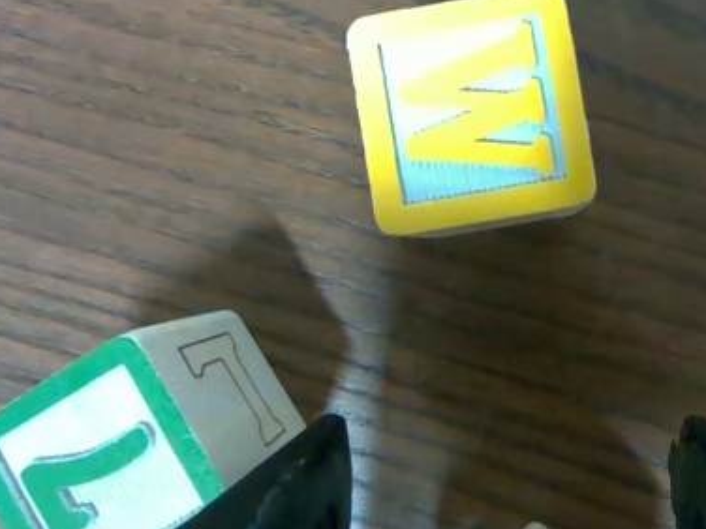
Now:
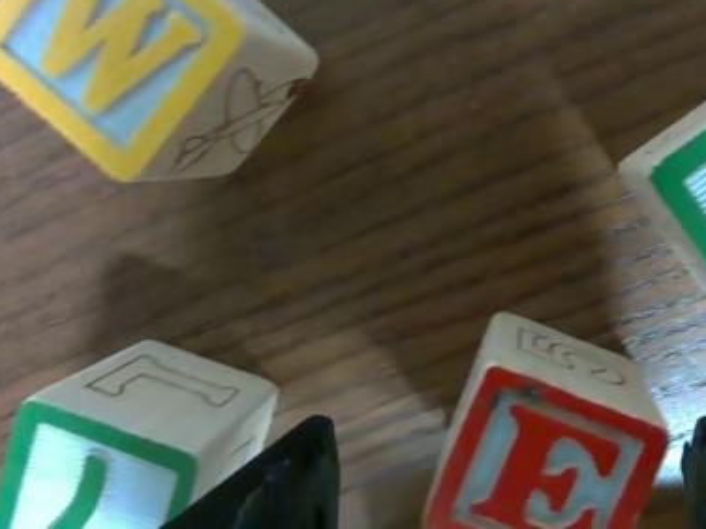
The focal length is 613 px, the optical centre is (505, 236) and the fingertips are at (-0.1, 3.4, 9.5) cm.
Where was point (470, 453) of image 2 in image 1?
out of view
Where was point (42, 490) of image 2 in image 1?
[68, 422]
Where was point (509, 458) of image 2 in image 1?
out of view
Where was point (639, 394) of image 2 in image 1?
out of view
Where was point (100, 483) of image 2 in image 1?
[127, 458]
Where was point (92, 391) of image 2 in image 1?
[181, 358]
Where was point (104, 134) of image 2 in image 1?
[399, 178]
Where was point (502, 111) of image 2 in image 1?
[689, 366]
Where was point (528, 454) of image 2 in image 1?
out of view
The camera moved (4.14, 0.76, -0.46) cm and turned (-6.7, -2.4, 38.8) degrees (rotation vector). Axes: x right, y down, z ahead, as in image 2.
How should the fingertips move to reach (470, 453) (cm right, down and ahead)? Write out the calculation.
Same point in image 1: out of view, so can't triangulate
Depth by eye ≈ 9.0 cm
Right of the camera = (x − centre x) × depth / focal length = (470 − 505) × 9.0 / 613 = -0.5 cm
Down from the camera = (y − centre y) × depth / focal length = (453 − 236) × 9.0 / 613 = 3.2 cm
Offset = (right, down, depth) − fingertips = (-0.5, 3.2, 9.0) − (-0.1, 3.4, 9.5) = (-0.4, -0.2, -0.5) cm
Would the fingertips close on that exact spot? yes
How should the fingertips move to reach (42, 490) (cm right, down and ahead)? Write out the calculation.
Same point in image 1: (68, 422)
Lens distortion: small
Corrected for the turn = (68, 422) rotated by (6.7, 2.4, -38.8) degrees = (297, 553)
Parallax in x = 297 − 42 = 255 px
Pixels from centre = 297 − 505 = -208 px
Depth = (focal length × move right − pixels from centre × move ahead) / parallax = (613 × 4.14 − (-208) × (-0.46)) / 255 = (2537.82 − 95.68) / 255 = 2442.14 / 255 = 9.6 cm
Right of the camera ≈ -7.4 cm
Down from the camera ≈ 4.0 cm
Offset = (right, down, depth) − fingertips = (-7.4, 4.0, 9.6) − (-0.1, 3.4, 9.5) = (-7.3, 0.6, 0.1) cm
Would the fingertips close on that exact spot? no
